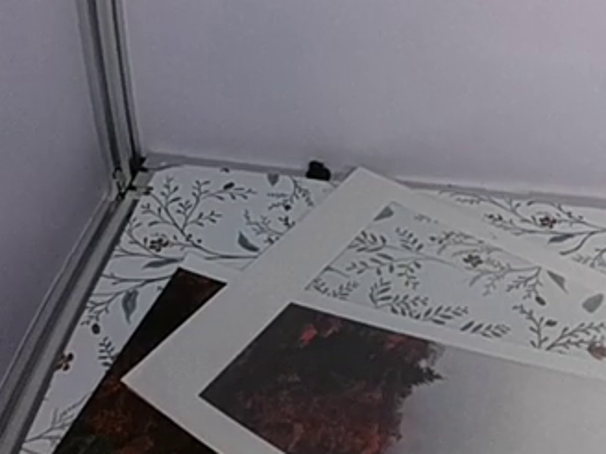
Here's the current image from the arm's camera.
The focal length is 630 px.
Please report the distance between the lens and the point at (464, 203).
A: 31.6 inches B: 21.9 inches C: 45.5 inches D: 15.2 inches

B: 21.9 inches

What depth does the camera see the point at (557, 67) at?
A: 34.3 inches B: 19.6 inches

B: 19.6 inches

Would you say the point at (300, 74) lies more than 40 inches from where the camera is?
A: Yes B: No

B: No

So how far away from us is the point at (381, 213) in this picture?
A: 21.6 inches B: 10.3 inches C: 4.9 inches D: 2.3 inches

A: 21.6 inches

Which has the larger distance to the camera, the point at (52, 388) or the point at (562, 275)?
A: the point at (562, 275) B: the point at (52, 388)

A: the point at (562, 275)

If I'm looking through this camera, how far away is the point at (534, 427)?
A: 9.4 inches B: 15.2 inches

B: 15.2 inches

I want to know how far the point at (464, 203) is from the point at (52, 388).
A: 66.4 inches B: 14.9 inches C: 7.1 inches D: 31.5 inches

B: 14.9 inches

